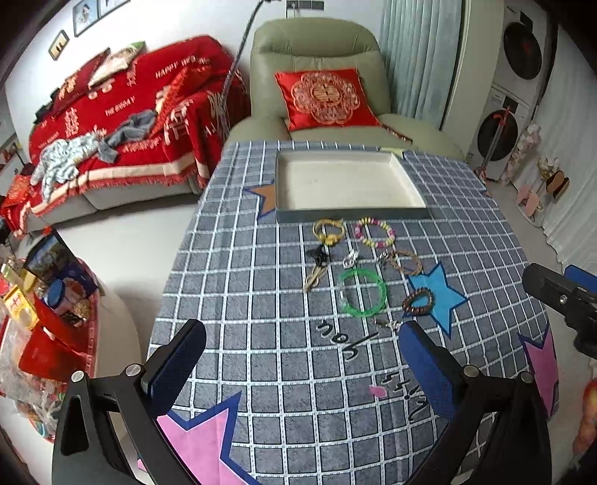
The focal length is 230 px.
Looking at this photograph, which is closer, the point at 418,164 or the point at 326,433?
the point at 326,433

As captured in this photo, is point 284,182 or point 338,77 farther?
point 338,77

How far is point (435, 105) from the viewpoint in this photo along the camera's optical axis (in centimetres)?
85.2

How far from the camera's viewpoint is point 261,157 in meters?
0.545

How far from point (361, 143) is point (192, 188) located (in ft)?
2.715

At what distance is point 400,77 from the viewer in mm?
980

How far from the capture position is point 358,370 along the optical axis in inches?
10.23

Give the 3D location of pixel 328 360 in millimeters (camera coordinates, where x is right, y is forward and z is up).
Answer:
(34, 269, -133)

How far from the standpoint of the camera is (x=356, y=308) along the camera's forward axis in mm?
310

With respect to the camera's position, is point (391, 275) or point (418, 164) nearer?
point (391, 275)

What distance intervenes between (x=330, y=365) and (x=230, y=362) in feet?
0.423

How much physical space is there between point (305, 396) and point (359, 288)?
0.560ft

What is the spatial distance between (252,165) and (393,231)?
358 millimetres

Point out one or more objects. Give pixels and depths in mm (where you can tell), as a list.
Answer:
- red cushion (325,97): 845 mm
- brown bead bracelet (417,297)
- green bangle (362,292)
- gold bracelet (328,231)
- pastel bead bracelet (374,233)
- red-covered sofa (112,123)

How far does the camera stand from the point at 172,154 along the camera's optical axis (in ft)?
2.682

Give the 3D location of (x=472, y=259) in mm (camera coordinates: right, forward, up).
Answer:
(333, 359, -9)

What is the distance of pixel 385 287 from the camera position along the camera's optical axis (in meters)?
0.326

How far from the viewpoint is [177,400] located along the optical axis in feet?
0.747
